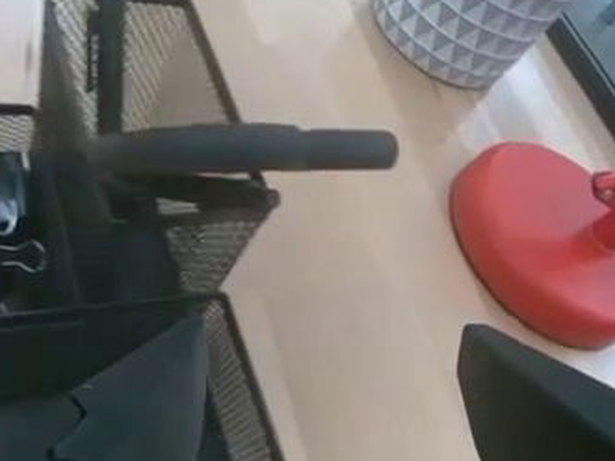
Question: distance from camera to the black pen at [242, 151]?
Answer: 129 mm or so.

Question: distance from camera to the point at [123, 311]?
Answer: 202 mm or so.

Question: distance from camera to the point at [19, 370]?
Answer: 200 mm or so.

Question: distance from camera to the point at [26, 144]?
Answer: 248 mm or so.

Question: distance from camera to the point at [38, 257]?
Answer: 231 mm or so.

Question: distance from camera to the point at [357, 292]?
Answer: 320 mm or so.

